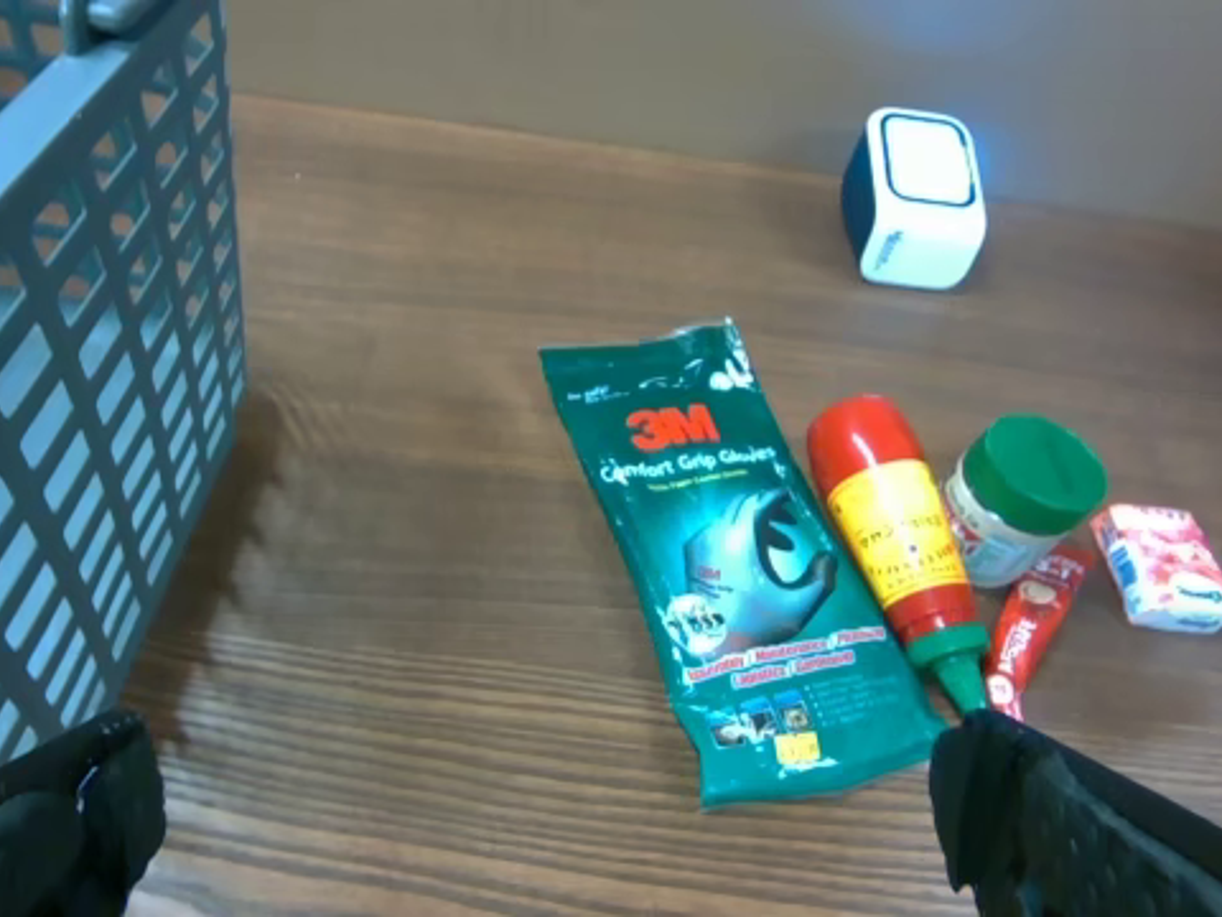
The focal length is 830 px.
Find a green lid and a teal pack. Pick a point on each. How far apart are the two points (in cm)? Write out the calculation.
Green lid: pixel (1034, 472), depth ≈ 42.6 cm
Teal pack: pixel (798, 696), depth ≈ 39.4 cm
Offset in the image plane ≈ 17.0 cm
Depth offset = 42.6 − 39.4 = 3.2 cm
Total distance = √(offset in the image plane² + depth offset²) = √(17.0² + 3.2²) = 17.3 cm
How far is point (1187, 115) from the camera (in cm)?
69.0
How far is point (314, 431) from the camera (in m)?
0.484
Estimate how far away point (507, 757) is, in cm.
38.2
